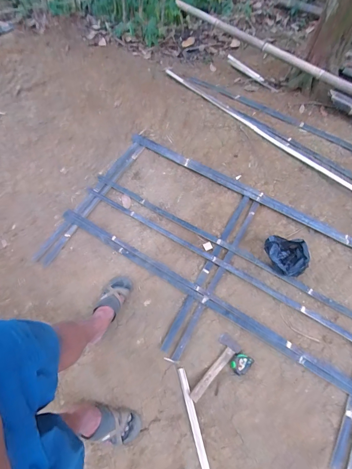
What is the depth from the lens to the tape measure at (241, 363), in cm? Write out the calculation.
Opposite edges: (246, 355), (234, 373)
Actual size across the line of sight ≈ 8.7 cm
Apparent size = √((246 - 234)² + (373 - 355)²) = 22 px
Focal length ≈ 270 px
Distance = focal length · actual size / apparent size = 270 · 8.7 / 22 = 106.8 cm
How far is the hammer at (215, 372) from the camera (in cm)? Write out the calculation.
Opposite edges: (236, 341), (189, 395)
Actual size across the line of sight ≈ 27.7 cm
Apparent size = √((236 - 189)² + (395 - 341)²) = 72 px
Distance = focal length · actual size / apparent size = 270 · 27.7 / 72 = 103.9 cm
